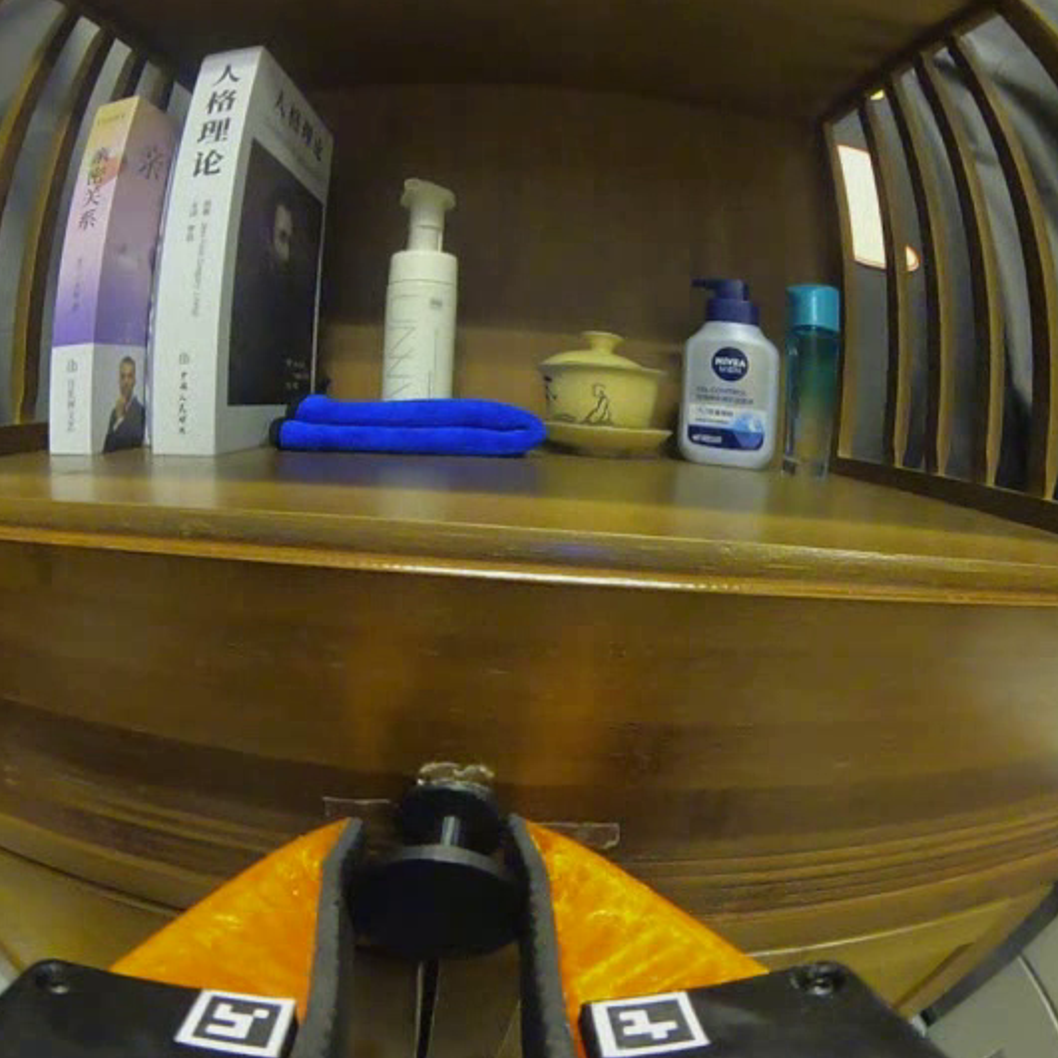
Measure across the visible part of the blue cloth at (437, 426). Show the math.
Actual size ≈ 13.5 cm
Edges: (278, 422), (543, 429)
Size in pixels = √((543 - 278)² + (429 - 422)²) = 265 px
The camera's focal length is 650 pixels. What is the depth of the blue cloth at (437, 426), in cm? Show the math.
Depth = focal length × actual size / size in pixels = 650 × 13.5 / 265 = 33.1 cm
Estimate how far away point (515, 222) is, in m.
0.42
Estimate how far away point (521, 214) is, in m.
0.42
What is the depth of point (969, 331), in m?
0.26
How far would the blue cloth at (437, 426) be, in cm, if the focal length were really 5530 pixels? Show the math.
Depth = focal length × actual size / size in pixels = 5530 × 13.5 / 265 = 281.7 cm
